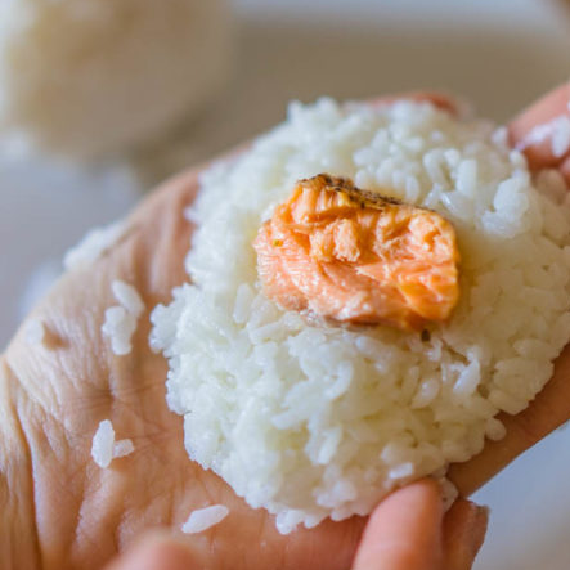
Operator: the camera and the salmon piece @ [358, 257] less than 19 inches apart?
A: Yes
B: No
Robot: A
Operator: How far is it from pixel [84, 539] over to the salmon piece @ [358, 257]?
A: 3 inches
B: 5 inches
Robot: A
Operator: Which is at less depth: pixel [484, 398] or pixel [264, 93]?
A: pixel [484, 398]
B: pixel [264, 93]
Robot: A
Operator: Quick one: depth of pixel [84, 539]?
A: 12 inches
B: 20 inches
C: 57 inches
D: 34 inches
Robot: A
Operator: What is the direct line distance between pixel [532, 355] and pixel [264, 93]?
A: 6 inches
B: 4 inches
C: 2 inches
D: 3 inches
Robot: A
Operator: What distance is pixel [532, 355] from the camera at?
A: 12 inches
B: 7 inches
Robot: A
